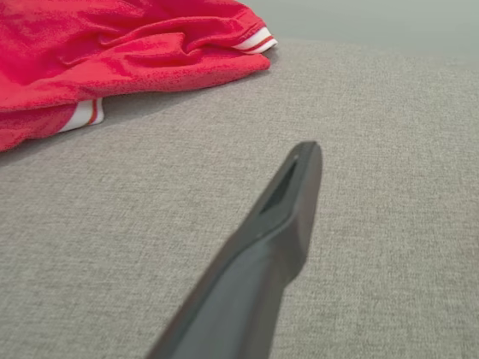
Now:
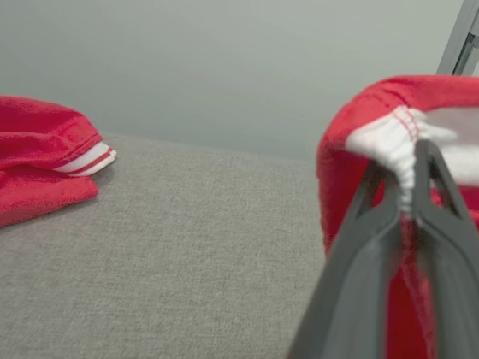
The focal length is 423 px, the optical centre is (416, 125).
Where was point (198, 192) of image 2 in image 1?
[346, 67]
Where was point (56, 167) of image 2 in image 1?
[235, 45]
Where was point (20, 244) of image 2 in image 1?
[221, 98]
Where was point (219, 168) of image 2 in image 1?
[360, 51]
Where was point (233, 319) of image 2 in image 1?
[392, 146]
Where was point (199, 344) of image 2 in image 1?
[367, 161]
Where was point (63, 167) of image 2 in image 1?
[241, 45]
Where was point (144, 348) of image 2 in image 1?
[325, 161]
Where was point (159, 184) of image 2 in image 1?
[314, 62]
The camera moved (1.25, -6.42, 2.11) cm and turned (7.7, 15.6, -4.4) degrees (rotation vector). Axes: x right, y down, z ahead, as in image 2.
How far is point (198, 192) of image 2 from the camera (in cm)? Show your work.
Same point in image 1: (346, 67)
Lens distortion: small
Corrected for the turn = (346, 67) rotated by (-7.7, -15.6, 4.4) degrees = (223, 112)
Disparity in y = 112 - 192 = -80 px
Pixels from centre = 112 - 125 = -13 px
Depth = (focal length × move down - pixels from centre × move ahead) / disparity = (423 × (-6.42) - (-13) × 2.11) / (-80) = (-2715.66 - (-27.43)) / (-80) = -2688.23 / (-80) = 33.6 cm
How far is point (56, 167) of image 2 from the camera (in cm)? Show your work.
Same point in image 1: (235, 45)
Lens distortion: too large to triangulate
Depth by eye ≈ 27.2 cm
